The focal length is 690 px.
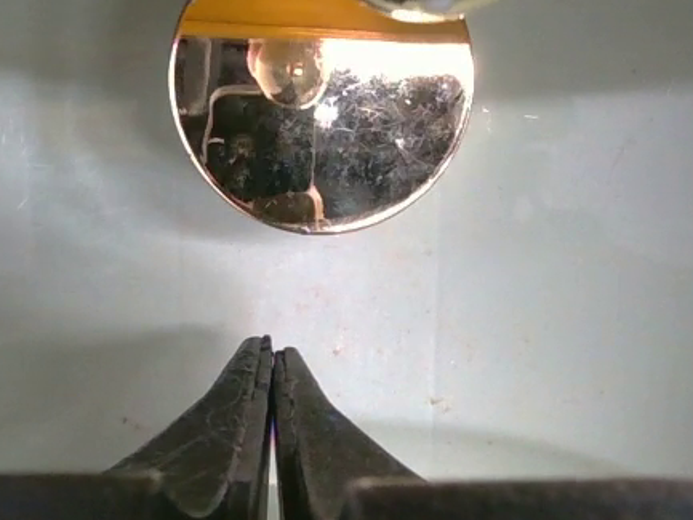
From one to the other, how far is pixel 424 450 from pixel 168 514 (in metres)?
0.16

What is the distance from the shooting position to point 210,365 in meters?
0.17

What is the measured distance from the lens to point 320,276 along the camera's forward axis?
0.571 ft

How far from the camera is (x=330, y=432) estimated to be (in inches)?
3.73

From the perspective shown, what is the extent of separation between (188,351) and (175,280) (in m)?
0.02

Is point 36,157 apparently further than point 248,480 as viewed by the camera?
Yes

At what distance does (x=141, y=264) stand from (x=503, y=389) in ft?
0.34

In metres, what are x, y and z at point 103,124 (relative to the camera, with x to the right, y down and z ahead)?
(-0.059, -0.033, 0.163)

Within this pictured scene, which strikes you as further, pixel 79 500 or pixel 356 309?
pixel 356 309

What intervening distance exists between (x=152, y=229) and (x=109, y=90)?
1.38 inches

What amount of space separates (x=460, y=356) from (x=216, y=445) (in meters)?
0.11

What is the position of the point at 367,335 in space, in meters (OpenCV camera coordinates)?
(0.005, 0.020, 0.181)

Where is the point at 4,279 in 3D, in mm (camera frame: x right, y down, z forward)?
(-84, 5, 163)

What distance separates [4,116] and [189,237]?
5.4 cm

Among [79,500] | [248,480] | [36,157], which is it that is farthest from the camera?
[36,157]

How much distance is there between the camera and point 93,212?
0.16m

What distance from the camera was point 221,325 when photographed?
0.17 m

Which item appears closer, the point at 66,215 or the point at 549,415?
the point at 66,215

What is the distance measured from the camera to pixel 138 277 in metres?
0.17

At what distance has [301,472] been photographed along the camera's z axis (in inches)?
3.16

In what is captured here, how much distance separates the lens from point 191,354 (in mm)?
169

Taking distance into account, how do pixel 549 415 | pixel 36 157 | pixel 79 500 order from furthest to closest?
1. pixel 549 415
2. pixel 36 157
3. pixel 79 500

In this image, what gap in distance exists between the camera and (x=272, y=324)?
0.565 feet
